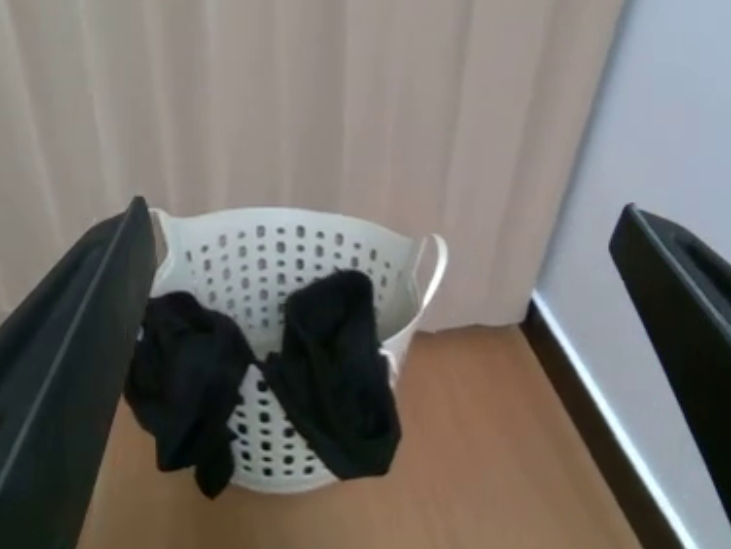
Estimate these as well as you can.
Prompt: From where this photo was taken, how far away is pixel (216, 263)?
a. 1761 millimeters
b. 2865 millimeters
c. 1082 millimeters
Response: c

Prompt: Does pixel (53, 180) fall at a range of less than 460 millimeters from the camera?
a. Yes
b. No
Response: b

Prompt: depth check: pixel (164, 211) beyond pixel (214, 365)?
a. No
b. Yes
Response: b

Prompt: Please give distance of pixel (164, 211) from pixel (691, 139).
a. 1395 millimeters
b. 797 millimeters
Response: b

